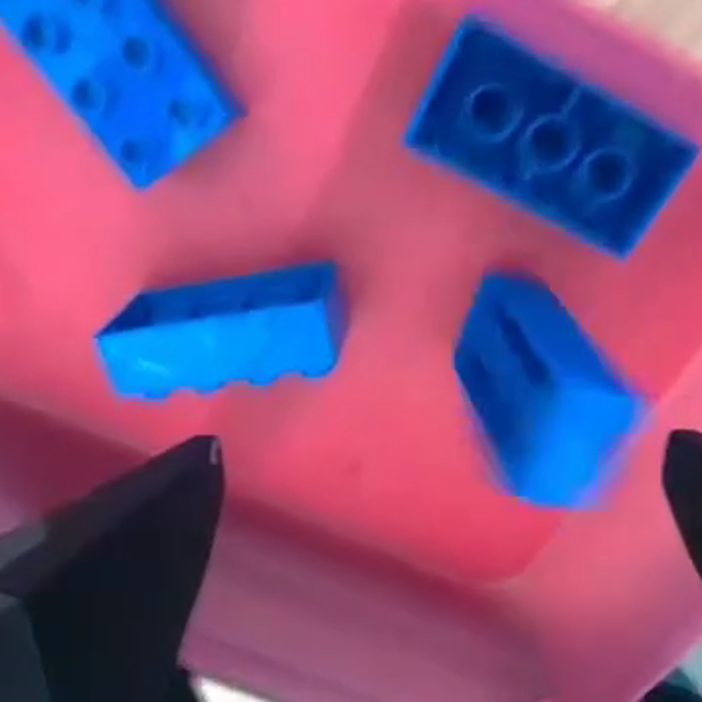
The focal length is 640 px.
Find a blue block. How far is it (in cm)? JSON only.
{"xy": [594, 141], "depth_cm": 15.7}
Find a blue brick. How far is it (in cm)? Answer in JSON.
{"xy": [198, 337], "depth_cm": 18.1}
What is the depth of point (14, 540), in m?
0.07
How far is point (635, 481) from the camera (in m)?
0.24
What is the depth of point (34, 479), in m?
0.21
